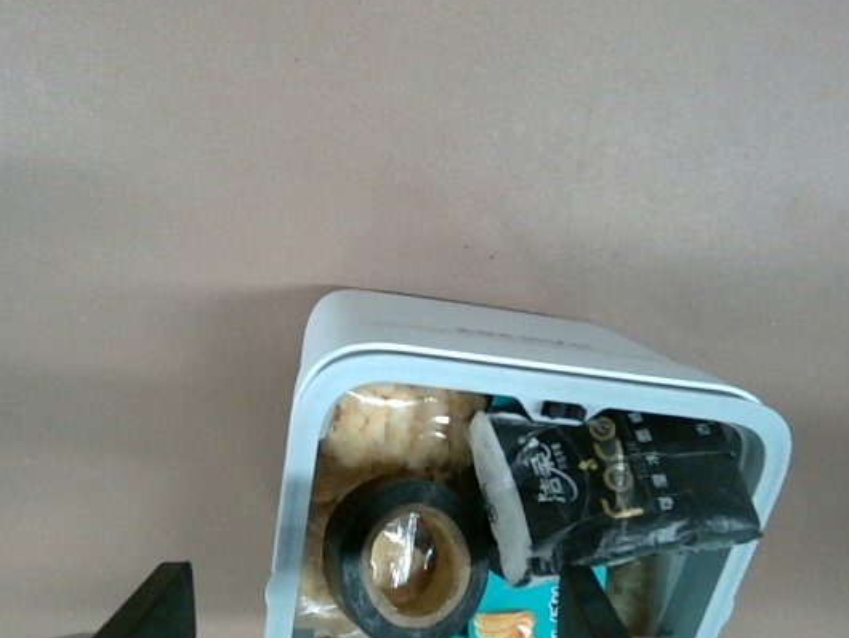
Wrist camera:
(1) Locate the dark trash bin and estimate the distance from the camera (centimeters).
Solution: No dark trash bin in this image.
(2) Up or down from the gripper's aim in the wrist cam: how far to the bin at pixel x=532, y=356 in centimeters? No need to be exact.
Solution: 7 up
